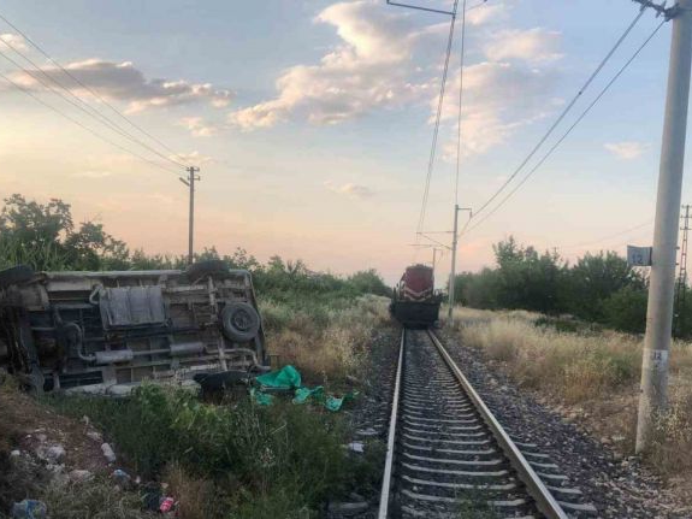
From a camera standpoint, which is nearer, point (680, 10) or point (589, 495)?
point (589, 495)

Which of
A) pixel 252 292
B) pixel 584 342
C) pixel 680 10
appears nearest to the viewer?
pixel 680 10

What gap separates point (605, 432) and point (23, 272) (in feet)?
29.0

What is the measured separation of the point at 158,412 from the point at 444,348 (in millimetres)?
17283

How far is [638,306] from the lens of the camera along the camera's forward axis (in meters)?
48.1

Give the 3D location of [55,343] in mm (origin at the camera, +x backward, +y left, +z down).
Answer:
(-7955, 3943, 1147)

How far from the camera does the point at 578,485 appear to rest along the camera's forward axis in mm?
6798

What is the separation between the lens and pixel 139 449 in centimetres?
570

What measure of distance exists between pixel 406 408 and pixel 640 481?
400cm

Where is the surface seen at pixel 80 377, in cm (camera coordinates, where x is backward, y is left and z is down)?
(-819, 371, 165)

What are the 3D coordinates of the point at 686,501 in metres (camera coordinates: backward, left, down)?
(-6.51, -3.58, 2.55)

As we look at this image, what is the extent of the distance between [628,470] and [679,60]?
17.7ft

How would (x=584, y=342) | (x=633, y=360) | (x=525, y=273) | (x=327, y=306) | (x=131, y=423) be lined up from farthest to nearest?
(x=525, y=273) → (x=327, y=306) → (x=584, y=342) → (x=633, y=360) → (x=131, y=423)

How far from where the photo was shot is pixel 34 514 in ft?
13.7

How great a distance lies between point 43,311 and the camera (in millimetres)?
8252

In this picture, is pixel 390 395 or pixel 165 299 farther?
pixel 390 395

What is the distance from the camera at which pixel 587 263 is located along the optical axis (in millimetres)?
68166

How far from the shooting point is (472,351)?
22.3 meters

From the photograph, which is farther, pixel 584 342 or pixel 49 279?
pixel 584 342

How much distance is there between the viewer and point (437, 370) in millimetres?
16446

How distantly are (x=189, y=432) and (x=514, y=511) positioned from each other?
10.7 feet

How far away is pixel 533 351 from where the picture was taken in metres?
16.6

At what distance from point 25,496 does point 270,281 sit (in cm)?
3189
